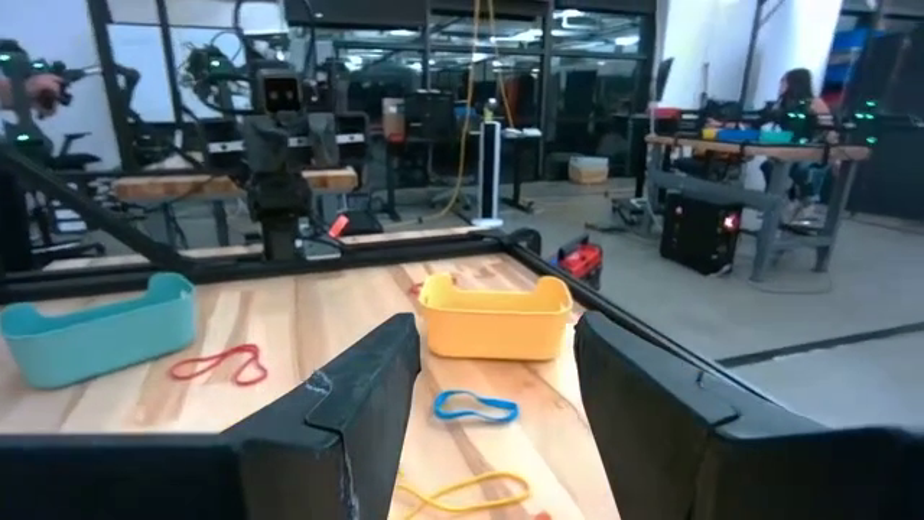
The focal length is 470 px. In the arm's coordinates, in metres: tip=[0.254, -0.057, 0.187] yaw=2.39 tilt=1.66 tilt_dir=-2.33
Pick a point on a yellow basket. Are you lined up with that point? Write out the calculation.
Yellow basket: at (485, 324)
Where the gripper would land, going straight down: below the image
Error right in the image ≈ 0.017 m
Error up in the image ≈ 0.323 m
Image right, in the arm's axes = (cos(yaw), sin(yaw)) = (cos(2.39), sin(2.39)) = (-0.731, 0.683)
Image up, in the arm's axes = (-sin(yaw), cos(yaw)) = (-0.683, -0.731)
Move = error right × image right + error up × image up = 0.017 × (-0.731, 0.683) + 0.323 × (-0.683, -0.731) = (-0.233, -0.225) m
Target = tip + move = (0.254, -0.057) + (-0.233, -0.225) = (0.021, -0.282) m
Length of the move = √((-0.233)² + (-0.225)²) = 0.324 m
Lined up (within 0.02 m)? 0.324 ≥ 0.02, so no
